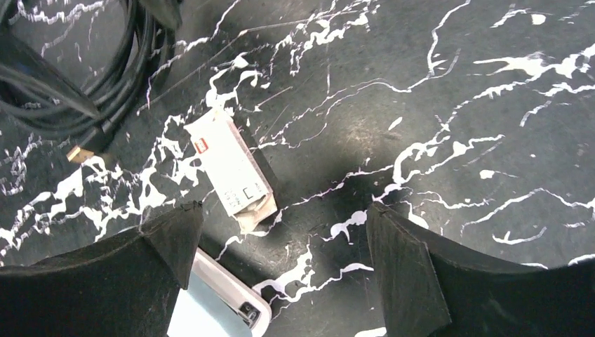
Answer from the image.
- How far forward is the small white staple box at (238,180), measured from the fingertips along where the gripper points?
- Roughly 3.1 centimetres
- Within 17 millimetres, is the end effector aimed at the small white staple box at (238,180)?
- Nope
